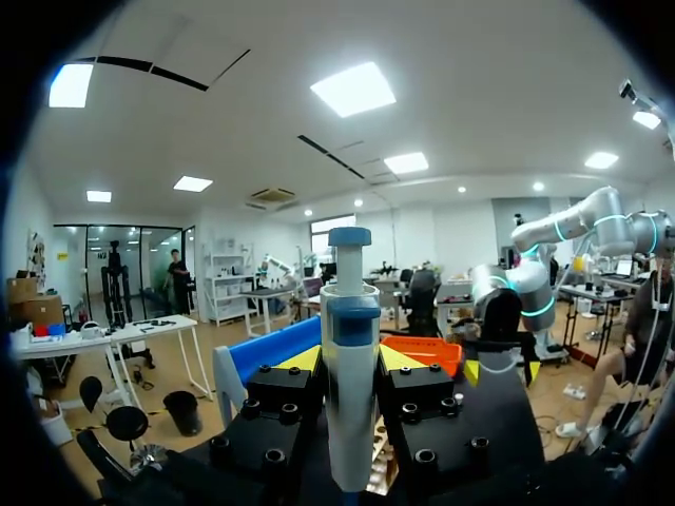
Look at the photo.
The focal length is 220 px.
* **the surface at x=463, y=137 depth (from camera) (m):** 2.27
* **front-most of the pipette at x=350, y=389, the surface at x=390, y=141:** pipette at x=350, y=389
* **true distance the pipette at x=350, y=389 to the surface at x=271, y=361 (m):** 0.32
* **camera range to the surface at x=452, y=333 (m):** 2.30
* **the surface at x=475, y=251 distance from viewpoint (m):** 4.80
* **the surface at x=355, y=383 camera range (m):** 0.08
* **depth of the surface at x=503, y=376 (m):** 0.52
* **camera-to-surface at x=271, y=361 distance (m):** 0.35
